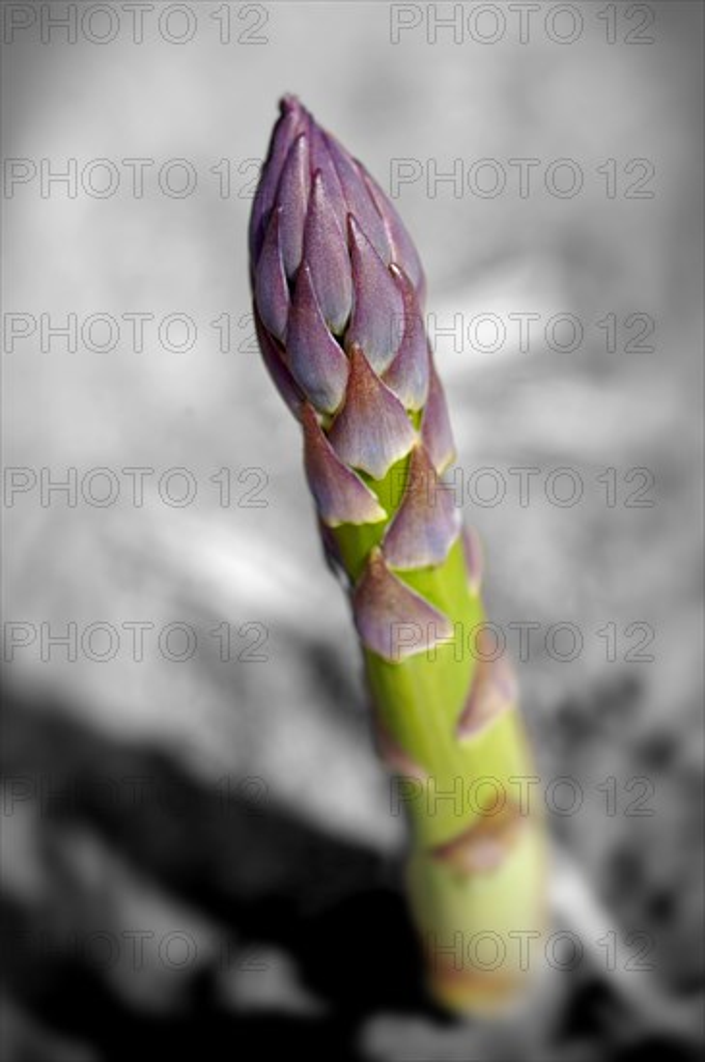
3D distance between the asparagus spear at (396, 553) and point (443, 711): 1 inch
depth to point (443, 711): 9 inches
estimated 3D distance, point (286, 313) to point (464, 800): 3 inches
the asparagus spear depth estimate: 9 inches
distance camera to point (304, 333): 8 inches
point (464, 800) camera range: 10 inches
